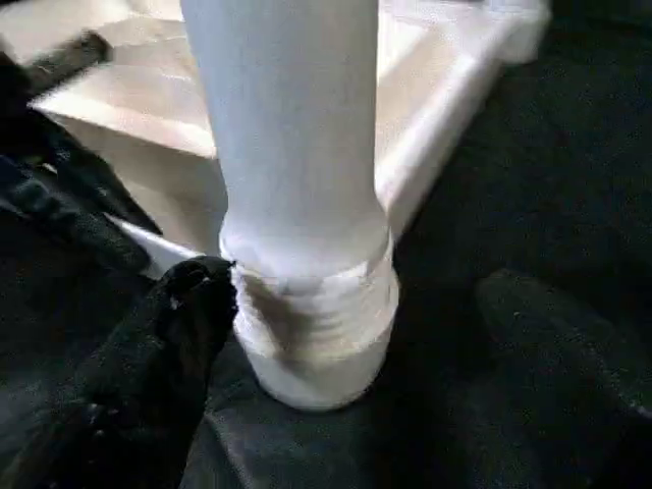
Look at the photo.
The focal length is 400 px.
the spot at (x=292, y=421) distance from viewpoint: 150 millimetres
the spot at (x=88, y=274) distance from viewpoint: 214 millimetres
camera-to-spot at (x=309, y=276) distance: 105 millimetres
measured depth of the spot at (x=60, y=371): 169 millimetres
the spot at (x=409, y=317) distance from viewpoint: 180 millimetres
